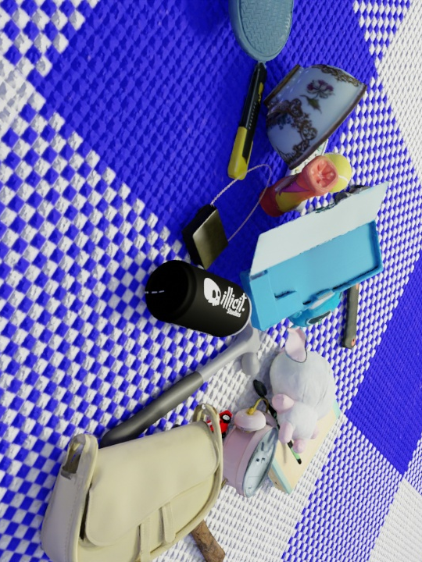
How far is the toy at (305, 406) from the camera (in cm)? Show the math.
Edges: (307, 351), (307, 441)
Actual span parallel to the image plane ≈ 14.9 cm
Apparent span = 441 - 351 = 90 px
Focal length ≈ 720 px
Depth = focal length · actual span / apparent span = 720 · 14.9 / 90 = 119.2 cm
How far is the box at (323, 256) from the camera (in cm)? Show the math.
Edges: (387, 183), (255, 328)
Actual span parallel to the image plane ≈ 28.6 cm
Apparent span = √((387 - 255)² + (328 - 183)²) = 196 px
Depth = focal length · actual span / apparent span = 720 · 28.6 / 196 = 105.1 cm
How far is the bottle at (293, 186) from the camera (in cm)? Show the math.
Edges: (263, 210), (334, 166)
Actual span parallel to the image plane ≈ 12.0 cm
Apparent span = √((334 - 263)² + (210 - 166)²) = 84 px
Depth = focal length · actual span / apparent span = 720 · 12.0 / 84 = 102.9 cm
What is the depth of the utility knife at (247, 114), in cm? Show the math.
Edges: (259, 62), (235, 180)
Actual span parallel to the image plane ≈ 16.5 cm
Apparent span = √((259 - 235)² + (180 - 62)²) = 120 px
Depth = focal length · actual span / apparent span = 720 · 16.5 / 120 = 99.0 cm
